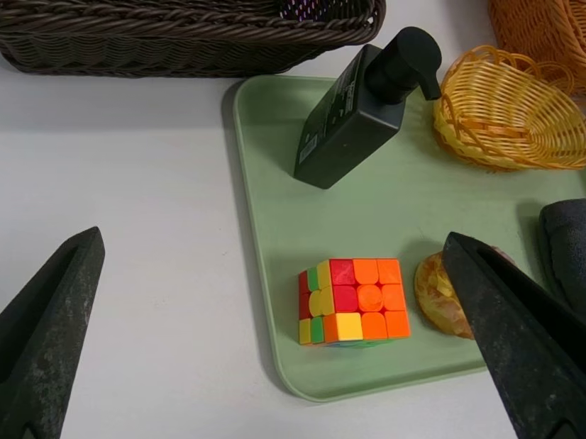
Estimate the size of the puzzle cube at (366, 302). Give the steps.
Actual span ≈ 7.3 cm
Edge pixels: (299, 302), (405, 302)
Span in pixels = 405 − 299 = 106 px
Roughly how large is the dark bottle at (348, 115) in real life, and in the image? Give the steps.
Actual span ≈ 13.2 cm
Edge pixels: (296, 160), (436, 43)
Span in pixels = √((436 − 296)² + (160 − 43)²) = 182 px
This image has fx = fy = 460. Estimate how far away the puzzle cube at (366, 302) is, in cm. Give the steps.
Distance from the camera = focal length × actual span ÷ span in pixels = 460 × 7.3 ÷ 106 = 31.7 cm
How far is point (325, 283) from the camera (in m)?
0.308
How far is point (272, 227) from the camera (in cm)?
36.2
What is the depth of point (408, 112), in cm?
43.5
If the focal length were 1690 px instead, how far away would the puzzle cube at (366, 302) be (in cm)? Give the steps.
Distance from the camera = focal length × actual span ÷ span in pixels = 1690 × 7.3 ÷ 106 = 116.4 cm
